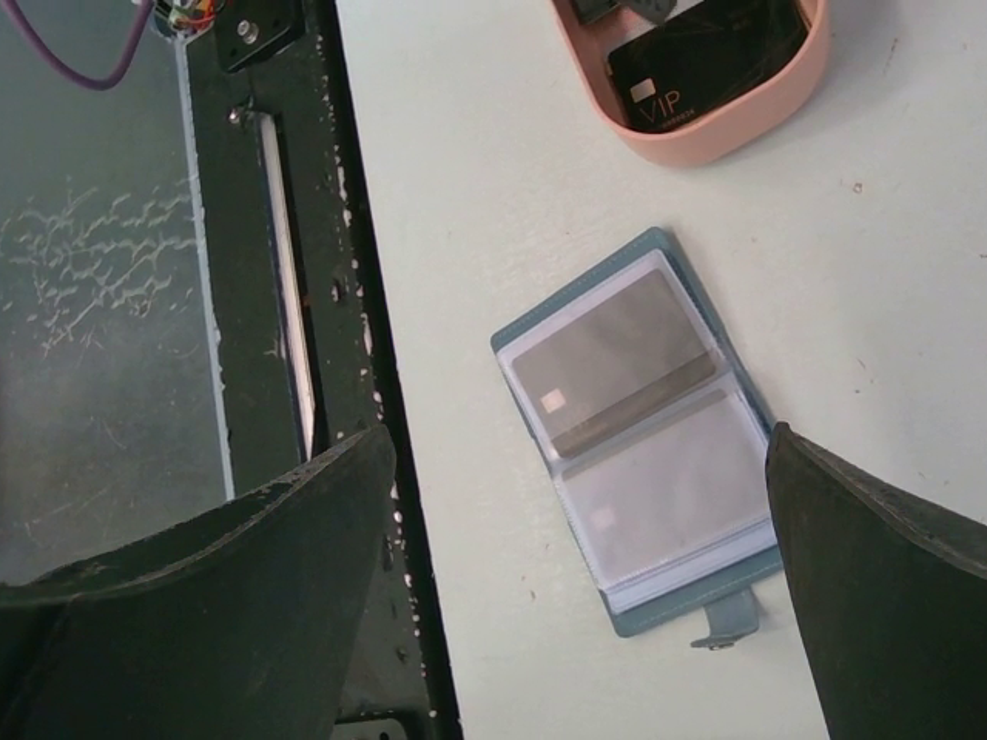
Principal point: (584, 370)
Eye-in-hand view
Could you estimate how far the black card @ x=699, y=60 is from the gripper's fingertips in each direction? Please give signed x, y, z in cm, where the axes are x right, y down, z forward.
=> (5.4, -15.8, 15.3)
